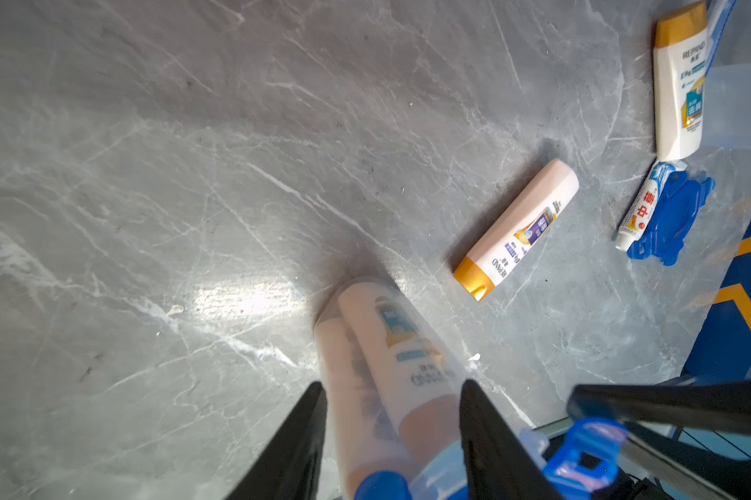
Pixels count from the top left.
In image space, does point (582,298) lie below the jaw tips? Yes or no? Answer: no
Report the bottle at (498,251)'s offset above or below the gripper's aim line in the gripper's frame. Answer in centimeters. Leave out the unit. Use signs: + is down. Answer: 3.0
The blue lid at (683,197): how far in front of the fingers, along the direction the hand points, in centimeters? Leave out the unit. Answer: 24.6
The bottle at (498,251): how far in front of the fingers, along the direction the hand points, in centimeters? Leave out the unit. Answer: 13.3
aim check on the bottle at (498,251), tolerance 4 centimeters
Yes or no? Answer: no
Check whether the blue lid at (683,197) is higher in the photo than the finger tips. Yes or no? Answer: yes
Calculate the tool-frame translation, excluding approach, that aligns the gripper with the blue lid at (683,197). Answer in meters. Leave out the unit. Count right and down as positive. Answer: [0.317, 0.033]
